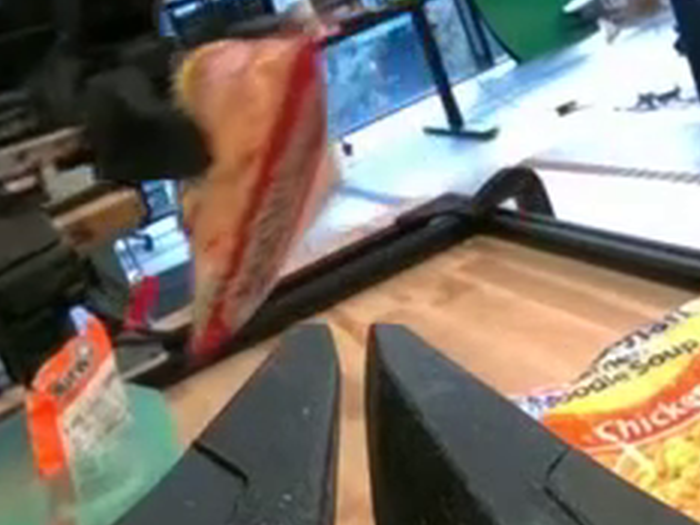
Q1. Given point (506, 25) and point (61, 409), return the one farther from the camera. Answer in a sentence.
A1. Point (506, 25) is further away.

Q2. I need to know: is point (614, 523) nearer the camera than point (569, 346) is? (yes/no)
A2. Yes

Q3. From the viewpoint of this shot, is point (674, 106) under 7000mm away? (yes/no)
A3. Yes

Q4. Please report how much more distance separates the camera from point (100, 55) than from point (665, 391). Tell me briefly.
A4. Something like 60mm.

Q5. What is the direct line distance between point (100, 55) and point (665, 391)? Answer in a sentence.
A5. I'd say 289mm.

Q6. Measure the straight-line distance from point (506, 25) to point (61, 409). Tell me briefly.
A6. Roughly 3728mm.

